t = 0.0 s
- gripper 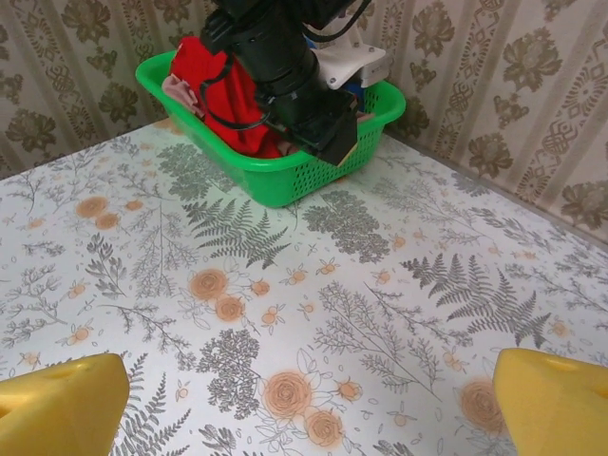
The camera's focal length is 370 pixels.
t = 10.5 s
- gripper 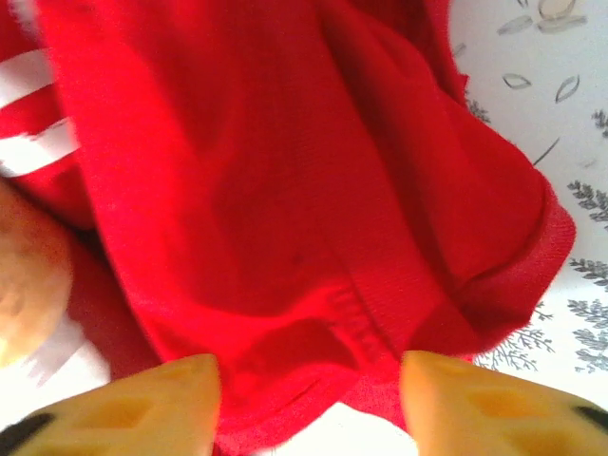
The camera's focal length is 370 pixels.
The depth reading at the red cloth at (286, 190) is 3 inches.
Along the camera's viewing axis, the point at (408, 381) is 3 inches out.
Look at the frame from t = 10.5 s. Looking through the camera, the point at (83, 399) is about 3 inches away.
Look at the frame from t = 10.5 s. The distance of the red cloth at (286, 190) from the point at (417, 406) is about 2 inches.
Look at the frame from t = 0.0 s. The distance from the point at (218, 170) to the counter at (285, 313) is 10 inches.
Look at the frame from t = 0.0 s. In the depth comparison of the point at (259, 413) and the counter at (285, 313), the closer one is the point at (259, 413).
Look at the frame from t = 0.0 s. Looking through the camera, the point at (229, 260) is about 17 inches away.
